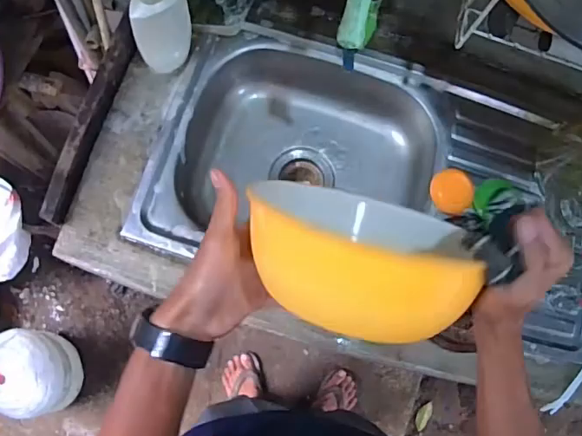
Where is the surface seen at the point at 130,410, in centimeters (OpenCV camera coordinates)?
(-12.4, 15.1, 38.3)

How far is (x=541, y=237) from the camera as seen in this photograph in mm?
354

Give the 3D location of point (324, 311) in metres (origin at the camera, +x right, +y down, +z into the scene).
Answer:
(0.023, 0.067, 0.376)

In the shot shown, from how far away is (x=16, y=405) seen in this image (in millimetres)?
1171

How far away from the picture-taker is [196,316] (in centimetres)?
40.3

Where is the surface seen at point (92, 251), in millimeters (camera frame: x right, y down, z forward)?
(-291, 52, 747)

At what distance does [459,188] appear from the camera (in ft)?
2.48

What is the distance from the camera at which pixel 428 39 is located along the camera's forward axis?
829 mm

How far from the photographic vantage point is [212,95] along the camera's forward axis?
33.02 inches

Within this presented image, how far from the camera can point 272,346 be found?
1.40 metres

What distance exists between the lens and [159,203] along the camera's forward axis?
76.5cm

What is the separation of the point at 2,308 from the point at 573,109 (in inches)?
65.81

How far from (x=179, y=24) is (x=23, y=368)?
3.246ft

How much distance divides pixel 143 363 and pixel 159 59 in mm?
540

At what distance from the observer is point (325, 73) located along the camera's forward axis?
925 millimetres
